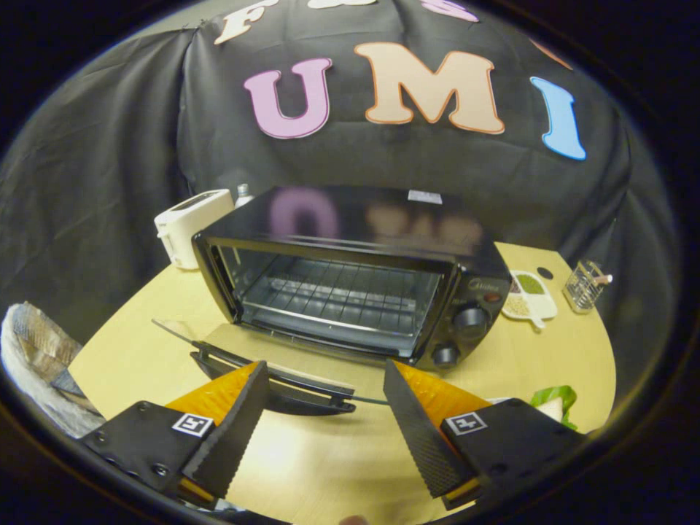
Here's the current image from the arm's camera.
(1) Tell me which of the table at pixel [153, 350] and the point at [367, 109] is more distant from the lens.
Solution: As for the table at pixel [153, 350] and the point at [367, 109], the farther away is the point at [367, 109].
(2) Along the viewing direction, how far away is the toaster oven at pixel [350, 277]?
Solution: The distance between the camera and the toaster oven at pixel [350, 277] comes out to 40 centimeters.
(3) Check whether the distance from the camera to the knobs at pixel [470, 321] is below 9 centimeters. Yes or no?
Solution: No.
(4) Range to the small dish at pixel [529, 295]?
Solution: The small dish at pixel [529, 295] has a depth from the camera of 37 centimeters.
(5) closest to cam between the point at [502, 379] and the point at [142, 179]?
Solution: Between the point at [502, 379] and the point at [142, 179], the one closer to the camera is the point at [502, 379].
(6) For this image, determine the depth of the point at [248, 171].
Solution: In camera coordinates, the point at [248, 171] has a depth of 67 centimeters.
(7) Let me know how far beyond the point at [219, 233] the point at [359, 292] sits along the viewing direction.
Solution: In this image, the point at [359, 292] is behind the point at [219, 233] by roughly 14 centimeters.
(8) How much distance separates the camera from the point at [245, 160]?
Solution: In this image, the depth of the point at [245, 160] is roughly 65 centimeters.
